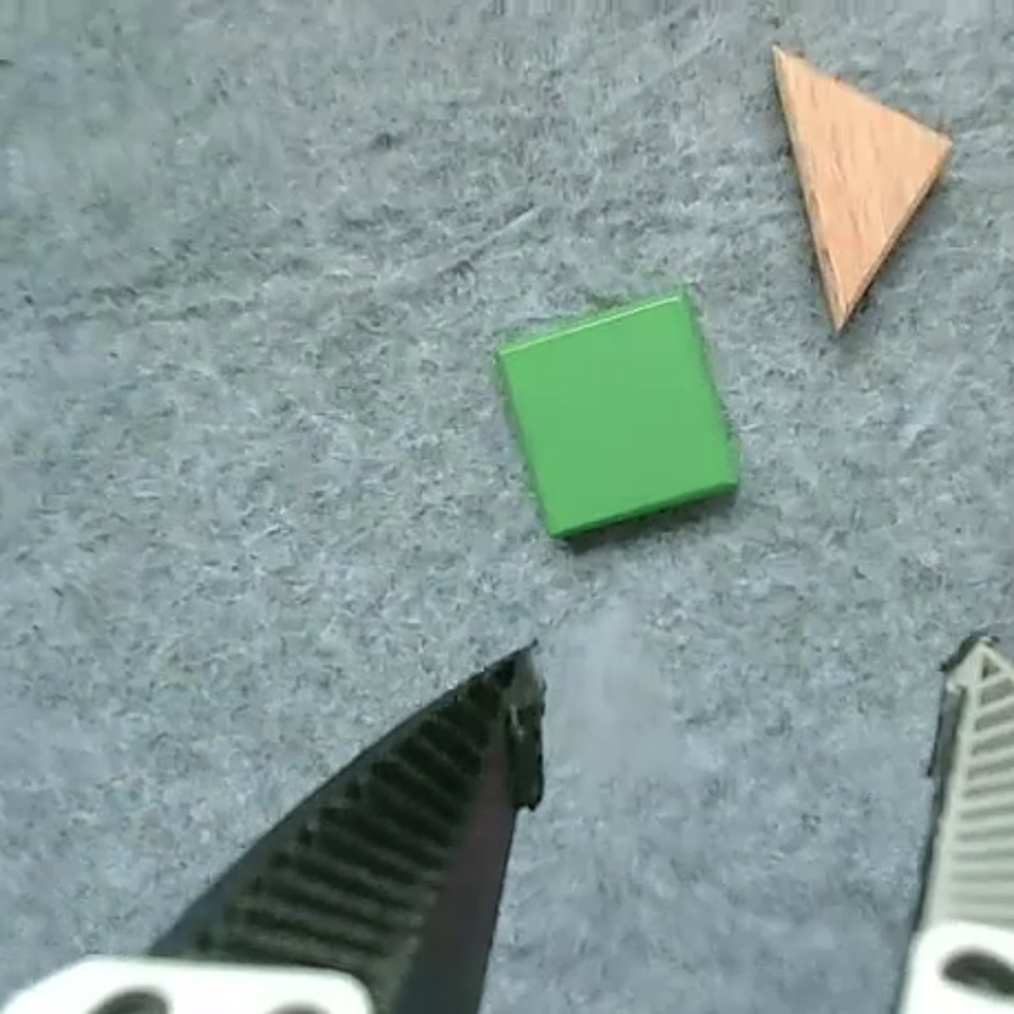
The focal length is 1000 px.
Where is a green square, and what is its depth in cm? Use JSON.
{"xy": [615, 407], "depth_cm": 17.3}
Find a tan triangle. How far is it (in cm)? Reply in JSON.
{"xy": [867, 160], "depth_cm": 16.3}
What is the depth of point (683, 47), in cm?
17.6
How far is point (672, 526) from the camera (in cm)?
18.3
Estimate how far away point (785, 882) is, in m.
0.186
